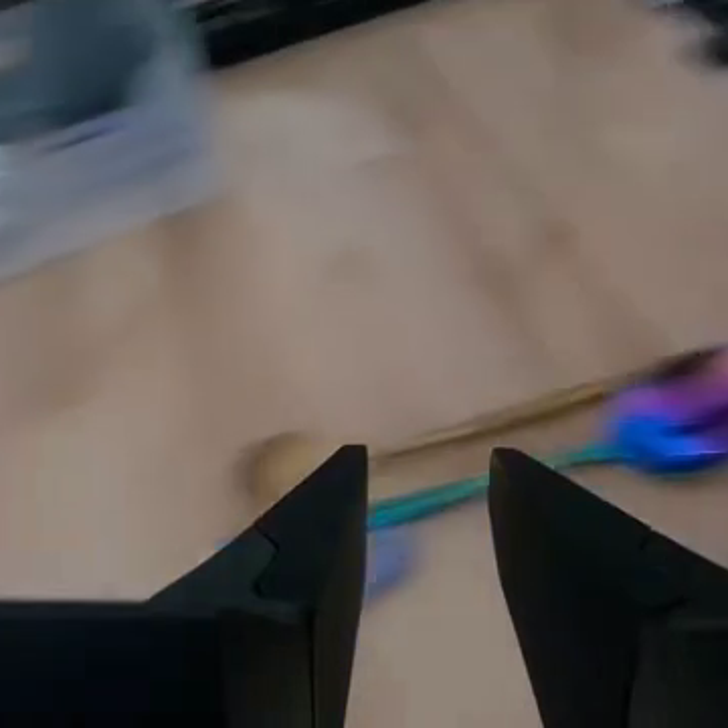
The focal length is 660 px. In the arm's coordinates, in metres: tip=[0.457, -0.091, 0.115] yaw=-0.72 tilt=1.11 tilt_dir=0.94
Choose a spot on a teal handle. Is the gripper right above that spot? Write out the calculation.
Teal handle: pixel (423, 504)
Where the gripper would land: (492, 696)
Gap right in the picture ≈ -0.017 m
Gap up in the picture ≈ 0.062 m
Picture right, in the arm's axes = (cos(yaw), sin(yaw)) = (cos(-0.72), sin(-0.72)) = (0.752, -0.659)
Picture up, in the arm's axes = (-sin(yaw), cos(yaw)) = (0.659, 0.752)
Move = gap right × picture right + gap up × picture up = -0.017 × (0.752, -0.659) + 0.062 × (0.659, 0.752) = (0.028, 0.058) m
Target = tip + move = (0.457, -0.091) + (0.028, 0.058) = (0.485, -0.033) m
Length of the move = √(0.028² + 0.058²) = 0.064 m
Lined up (within 0.02 m)? 0.064 ≥ 0.02, so no
